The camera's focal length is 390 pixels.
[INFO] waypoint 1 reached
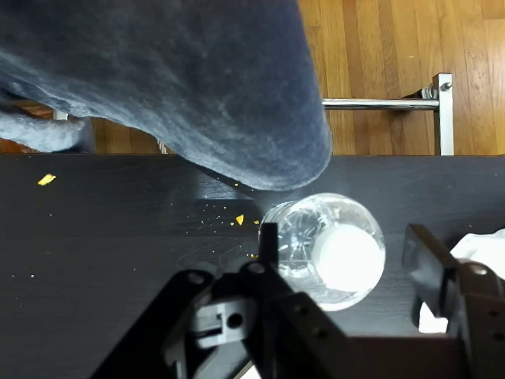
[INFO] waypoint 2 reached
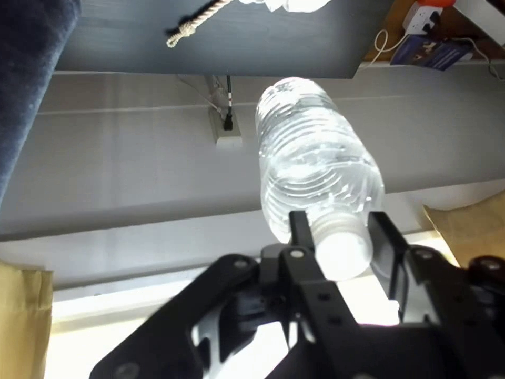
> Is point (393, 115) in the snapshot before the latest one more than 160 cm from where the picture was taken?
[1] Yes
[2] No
2
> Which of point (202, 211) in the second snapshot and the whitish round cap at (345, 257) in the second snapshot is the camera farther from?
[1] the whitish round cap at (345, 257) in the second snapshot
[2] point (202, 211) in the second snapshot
2
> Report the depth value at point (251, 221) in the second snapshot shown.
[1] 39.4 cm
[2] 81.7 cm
2
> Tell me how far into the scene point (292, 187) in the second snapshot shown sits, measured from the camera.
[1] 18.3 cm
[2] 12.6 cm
1
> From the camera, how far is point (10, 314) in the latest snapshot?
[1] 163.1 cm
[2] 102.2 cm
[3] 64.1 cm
3
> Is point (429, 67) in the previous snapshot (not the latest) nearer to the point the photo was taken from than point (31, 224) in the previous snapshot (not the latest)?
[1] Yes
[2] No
2
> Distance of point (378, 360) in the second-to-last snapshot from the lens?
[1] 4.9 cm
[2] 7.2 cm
2
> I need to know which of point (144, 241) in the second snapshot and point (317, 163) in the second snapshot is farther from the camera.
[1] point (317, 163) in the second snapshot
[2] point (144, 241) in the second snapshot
2
